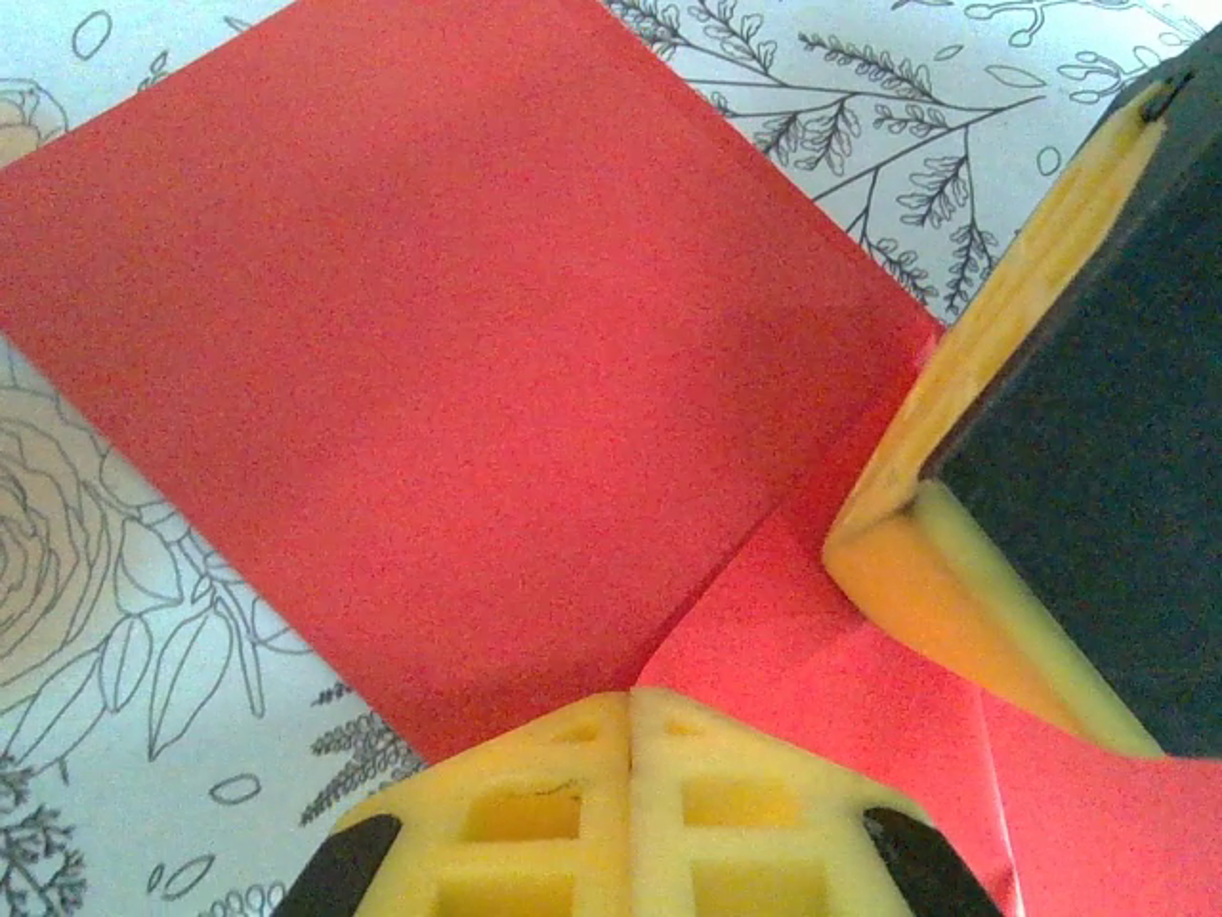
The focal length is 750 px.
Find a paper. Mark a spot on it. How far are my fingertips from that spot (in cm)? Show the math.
Where the fingertips would meet: pixel (631, 731), depth: about 9.4 cm
Paper: pixel (459, 344), depth: about 10.6 cm
Ahead = object depth - fingertip depth = 10.6 - 9.4 = 1.2 cm
Right of the fingertips: about -2.4 cm
Down from the fingertips: about -5.1 cm
Straight-line distance = sqrt(ahead^2 + right^2 + down^2) = sqrt(1.2^2 + (-2.4)^2 + (-5.1)^2) = 5.8 cm
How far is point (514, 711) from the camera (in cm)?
9.6
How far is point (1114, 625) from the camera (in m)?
0.065
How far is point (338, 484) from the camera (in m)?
0.099
